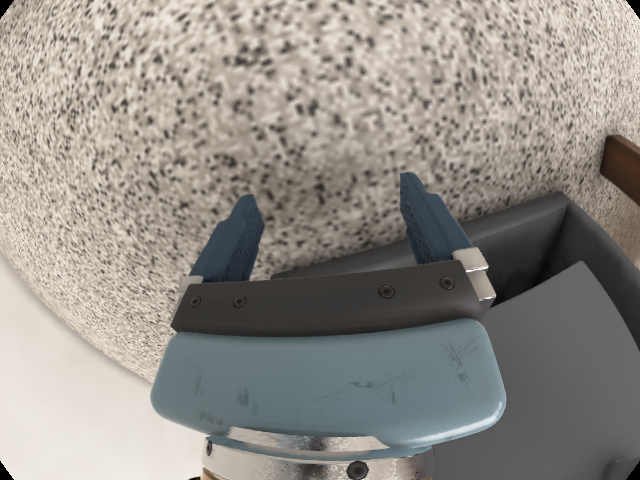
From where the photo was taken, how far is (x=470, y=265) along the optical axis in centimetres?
7.0

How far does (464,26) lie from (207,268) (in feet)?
0.78

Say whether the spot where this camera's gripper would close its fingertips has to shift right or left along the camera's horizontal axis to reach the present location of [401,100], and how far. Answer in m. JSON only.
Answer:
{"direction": "right", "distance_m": 0.056}

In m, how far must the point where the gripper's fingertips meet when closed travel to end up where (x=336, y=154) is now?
0.05

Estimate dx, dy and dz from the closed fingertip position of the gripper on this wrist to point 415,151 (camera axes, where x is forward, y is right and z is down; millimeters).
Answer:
(21, 73, -47)

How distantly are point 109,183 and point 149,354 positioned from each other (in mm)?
486

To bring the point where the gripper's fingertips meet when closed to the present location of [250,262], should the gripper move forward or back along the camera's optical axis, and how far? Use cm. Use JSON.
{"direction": "back", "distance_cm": 2.0}

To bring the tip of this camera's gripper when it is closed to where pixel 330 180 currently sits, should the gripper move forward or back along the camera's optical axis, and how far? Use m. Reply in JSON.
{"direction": "forward", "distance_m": 0.035}

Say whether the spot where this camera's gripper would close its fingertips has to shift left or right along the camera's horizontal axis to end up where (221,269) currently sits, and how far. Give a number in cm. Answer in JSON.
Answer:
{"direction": "left", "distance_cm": 4.9}

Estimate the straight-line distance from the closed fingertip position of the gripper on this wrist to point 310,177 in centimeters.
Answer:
4.3

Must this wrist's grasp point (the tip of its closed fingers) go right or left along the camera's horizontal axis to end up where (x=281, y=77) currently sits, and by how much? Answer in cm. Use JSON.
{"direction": "left", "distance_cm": 3.1}

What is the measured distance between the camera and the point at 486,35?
10.1cm

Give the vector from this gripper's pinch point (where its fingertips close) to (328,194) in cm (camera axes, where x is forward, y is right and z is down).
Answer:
(4.3, 0.2, -1.2)

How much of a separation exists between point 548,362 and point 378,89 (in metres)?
0.24

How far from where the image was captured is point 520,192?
197mm

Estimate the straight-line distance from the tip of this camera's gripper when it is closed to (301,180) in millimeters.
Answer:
45

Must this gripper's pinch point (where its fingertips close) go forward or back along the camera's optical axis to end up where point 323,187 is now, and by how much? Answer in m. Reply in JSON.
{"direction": "forward", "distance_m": 0.039}

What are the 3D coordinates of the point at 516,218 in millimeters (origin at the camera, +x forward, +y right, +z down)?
(190, 213, -23)

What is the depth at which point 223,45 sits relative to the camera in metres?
0.11

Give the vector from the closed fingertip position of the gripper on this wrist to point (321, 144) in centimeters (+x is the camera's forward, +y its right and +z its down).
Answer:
(1.6, -0.4, -4.6)
